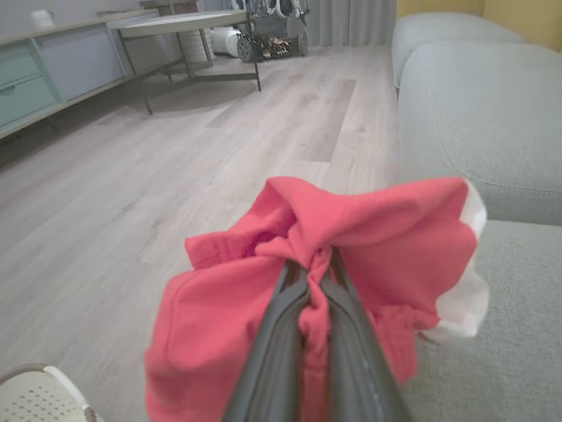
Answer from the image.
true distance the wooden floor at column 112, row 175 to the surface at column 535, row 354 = 1.45 m
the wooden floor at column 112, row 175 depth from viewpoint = 1.29 m
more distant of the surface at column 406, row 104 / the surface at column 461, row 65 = the surface at column 406, row 104
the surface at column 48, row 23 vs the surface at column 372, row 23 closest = the surface at column 48, row 23
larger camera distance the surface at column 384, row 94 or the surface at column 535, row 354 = the surface at column 384, row 94
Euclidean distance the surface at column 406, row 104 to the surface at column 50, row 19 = 1.96 m
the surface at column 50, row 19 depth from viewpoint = 1.65 m
